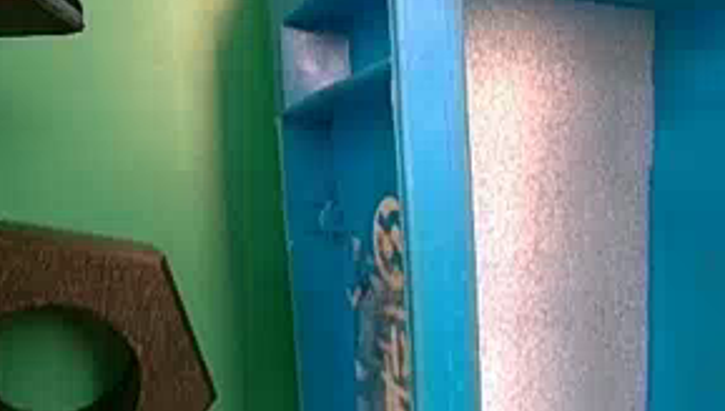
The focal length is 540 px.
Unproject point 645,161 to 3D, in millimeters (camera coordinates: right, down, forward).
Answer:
(157, -24, 305)

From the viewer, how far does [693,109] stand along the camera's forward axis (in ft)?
0.940

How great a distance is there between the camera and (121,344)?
20.2cm

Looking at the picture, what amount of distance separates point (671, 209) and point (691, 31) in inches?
3.65

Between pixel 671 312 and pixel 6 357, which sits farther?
pixel 671 312

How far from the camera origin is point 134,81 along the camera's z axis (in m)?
0.203

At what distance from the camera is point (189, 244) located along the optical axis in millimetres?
212

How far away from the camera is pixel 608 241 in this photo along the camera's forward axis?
295 mm

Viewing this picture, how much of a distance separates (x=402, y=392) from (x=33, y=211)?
14.5 centimetres

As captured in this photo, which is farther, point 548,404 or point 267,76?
point 548,404

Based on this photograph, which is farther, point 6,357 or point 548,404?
point 548,404

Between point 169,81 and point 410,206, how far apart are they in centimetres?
12.2

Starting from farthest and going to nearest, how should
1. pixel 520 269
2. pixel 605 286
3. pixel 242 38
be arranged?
pixel 605 286, pixel 520 269, pixel 242 38

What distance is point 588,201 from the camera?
0.940 feet

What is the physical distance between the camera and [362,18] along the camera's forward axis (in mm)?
191

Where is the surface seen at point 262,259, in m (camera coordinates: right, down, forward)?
(-0.042, 0.023, 0.224)

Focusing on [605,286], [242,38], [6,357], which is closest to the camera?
[6,357]

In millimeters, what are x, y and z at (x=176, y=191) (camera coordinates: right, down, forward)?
(-73, -5, 210)

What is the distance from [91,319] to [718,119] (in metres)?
0.303

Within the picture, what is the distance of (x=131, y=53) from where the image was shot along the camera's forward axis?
0.203 metres

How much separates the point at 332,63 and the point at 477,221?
0.099 meters

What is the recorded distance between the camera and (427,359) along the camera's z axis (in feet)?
0.457

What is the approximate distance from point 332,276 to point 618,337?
0.181 metres
